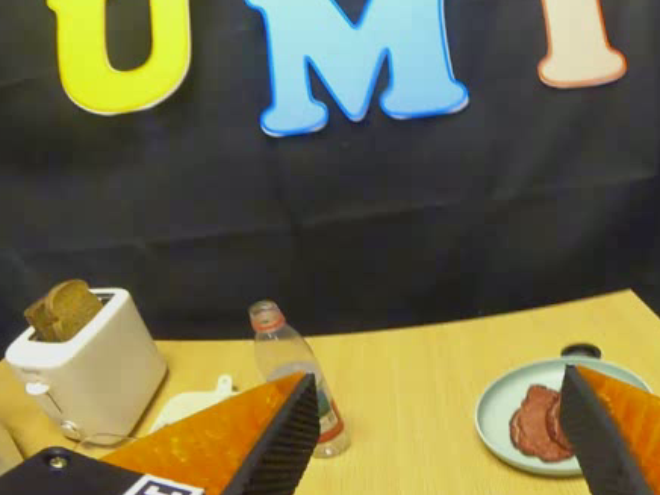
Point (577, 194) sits 0.770 meters from the camera.
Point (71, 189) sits 0.867 meters from the camera.
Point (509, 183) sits 0.784 meters from the camera.
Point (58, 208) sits 0.875 meters from the camera.
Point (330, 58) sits 0.761 meters from the camera.
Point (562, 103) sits 0.730 meters from the camera.
